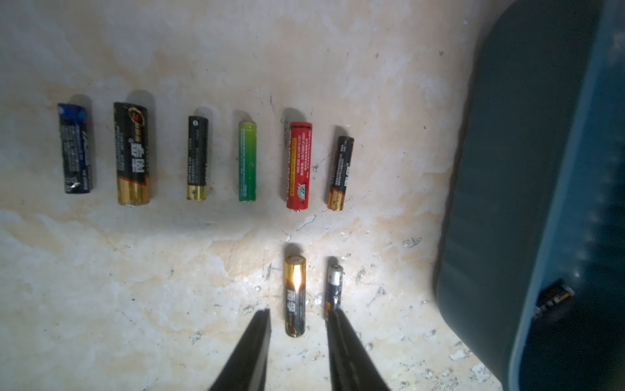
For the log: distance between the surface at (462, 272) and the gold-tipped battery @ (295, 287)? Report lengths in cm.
Approximately 10.2 centimeters.
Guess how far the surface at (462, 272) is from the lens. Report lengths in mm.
Roughly 131 millimeters from the viewpoint.
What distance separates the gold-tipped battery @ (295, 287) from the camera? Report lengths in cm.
It's roughly 13.7 centimeters from the lens.
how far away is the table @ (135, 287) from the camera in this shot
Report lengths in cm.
Approximately 13.4 centimeters.
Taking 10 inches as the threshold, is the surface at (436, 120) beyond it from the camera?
no
